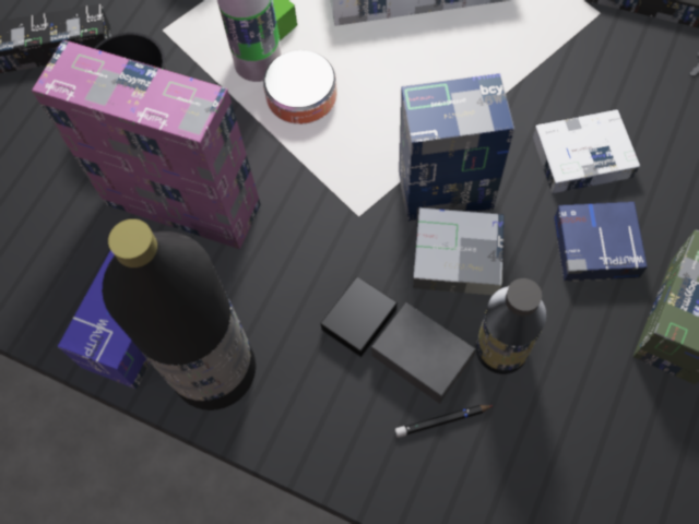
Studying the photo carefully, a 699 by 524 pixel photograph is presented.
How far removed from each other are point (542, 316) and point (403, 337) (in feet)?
0.491

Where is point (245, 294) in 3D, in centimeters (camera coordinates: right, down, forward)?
(-11.2, 3.4, 89.7)

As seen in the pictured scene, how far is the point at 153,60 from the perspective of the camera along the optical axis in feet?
3.156

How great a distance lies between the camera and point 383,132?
972 mm

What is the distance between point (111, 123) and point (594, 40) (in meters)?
0.592

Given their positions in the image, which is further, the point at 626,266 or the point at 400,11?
the point at 400,11

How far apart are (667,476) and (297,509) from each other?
89.1 cm

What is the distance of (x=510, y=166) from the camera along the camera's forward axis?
0.948 m

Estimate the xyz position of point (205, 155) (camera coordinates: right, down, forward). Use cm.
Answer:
(-12.7, -9.4, 74.0)

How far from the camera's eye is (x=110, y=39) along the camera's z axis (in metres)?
0.937

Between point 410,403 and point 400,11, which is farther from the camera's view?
point 400,11

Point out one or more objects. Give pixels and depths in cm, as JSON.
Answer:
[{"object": "bottle", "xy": [178, 314], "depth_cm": 62.9}, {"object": "box", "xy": [459, 251], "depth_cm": 87.5}, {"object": "pencil", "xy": [441, 420], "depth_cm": 82.5}, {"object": "can", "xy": [300, 86], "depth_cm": 96.0}]

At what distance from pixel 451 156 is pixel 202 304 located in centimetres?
30.1

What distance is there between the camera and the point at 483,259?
0.871 metres

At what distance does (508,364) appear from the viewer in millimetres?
818

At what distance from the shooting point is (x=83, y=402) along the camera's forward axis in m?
1.656

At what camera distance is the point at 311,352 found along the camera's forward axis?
86.8 centimetres
